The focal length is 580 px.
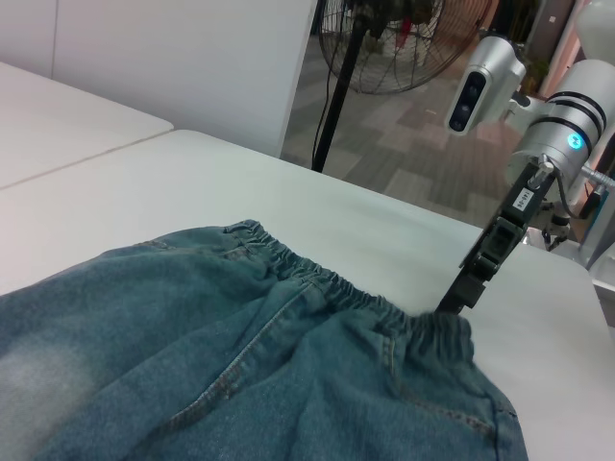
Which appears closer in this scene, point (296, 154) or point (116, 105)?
point (116, 105)

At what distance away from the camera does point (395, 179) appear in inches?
113.06

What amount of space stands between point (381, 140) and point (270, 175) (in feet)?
9.24

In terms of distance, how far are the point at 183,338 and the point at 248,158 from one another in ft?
1.56

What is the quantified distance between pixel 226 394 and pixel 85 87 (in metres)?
0.73

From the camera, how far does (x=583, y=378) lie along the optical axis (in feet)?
1.60

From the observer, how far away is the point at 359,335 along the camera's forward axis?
1.370ft

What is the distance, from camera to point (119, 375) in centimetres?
32.4

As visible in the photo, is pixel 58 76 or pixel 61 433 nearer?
pixel 61 433

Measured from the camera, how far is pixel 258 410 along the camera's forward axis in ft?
1.07

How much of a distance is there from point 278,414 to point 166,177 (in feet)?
1.31

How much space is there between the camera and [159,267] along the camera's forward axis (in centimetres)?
40.7

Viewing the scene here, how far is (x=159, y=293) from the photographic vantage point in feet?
1.28

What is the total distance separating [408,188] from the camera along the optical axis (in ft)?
9.19

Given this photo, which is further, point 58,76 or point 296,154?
point 296,154

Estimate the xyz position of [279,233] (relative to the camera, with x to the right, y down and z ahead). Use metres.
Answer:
(-0.023, 0.000, 0.601)

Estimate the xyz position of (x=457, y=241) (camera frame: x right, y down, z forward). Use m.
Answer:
(0.187, 0.009, 0.702)

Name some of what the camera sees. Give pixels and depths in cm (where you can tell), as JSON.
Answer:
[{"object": "standing fan", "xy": [385, 39]}, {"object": "waistband", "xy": [424, 332], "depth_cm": 44.2}]
